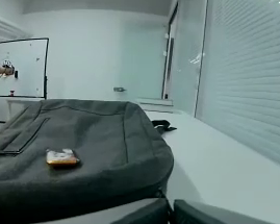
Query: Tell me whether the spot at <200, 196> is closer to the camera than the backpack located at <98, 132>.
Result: yes
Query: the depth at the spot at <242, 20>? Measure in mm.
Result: 498
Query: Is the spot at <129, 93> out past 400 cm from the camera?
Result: no
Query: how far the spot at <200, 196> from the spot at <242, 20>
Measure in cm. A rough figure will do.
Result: 66
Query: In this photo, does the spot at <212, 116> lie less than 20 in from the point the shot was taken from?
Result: no
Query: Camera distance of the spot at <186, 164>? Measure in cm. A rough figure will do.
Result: 28
